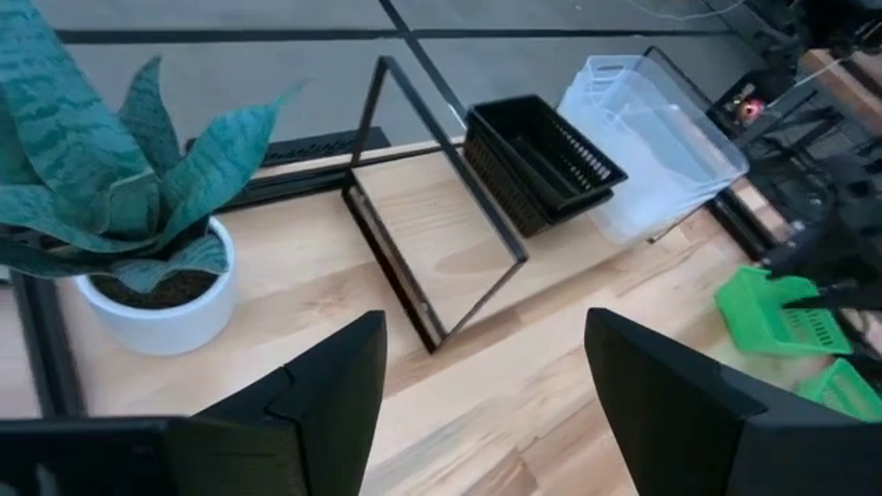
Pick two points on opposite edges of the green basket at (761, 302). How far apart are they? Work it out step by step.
True span ≈ 17.1 cm
Edges: (719, 307), (833, 315)
Span in the image = √((833 − 719)² + (315 − 307)²) = 114 px
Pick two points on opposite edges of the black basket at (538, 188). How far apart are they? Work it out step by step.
True span ≈ 15.3 cm
Edges: (497, 101), (579, 212)
Span in the image = √((579 − 497)² + (212 − 101)²) = 138 px
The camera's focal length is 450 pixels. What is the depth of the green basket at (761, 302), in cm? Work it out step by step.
Distance from the camera = focal length × true span / span in the image = 450 × 17.1 / 114 = 67.5 cm
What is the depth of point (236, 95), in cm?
159.9
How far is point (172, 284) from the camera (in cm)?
30.9
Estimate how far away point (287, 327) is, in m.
0.40
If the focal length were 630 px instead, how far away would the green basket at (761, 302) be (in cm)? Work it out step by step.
Distance from the camera = focal length × true span / span in the image = 630 × 17.1 / 114 = 94.5 cm
